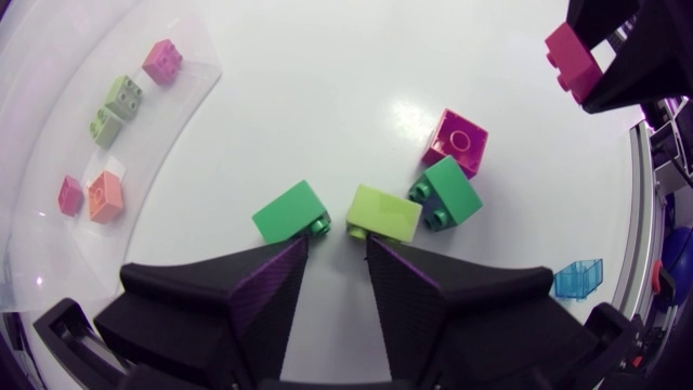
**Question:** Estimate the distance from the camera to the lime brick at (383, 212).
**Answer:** I'd estimate 10.7 cm.

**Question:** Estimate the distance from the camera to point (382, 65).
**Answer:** Point (382, 65) sits about 17.3 cm away.

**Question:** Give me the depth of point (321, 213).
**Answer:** It's about 10.8 cm away.

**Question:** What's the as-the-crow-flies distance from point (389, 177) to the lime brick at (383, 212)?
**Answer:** Estimated: 4.3 cm.

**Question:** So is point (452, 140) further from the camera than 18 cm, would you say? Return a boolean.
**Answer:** false

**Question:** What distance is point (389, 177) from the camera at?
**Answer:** 14.5 cm or so.

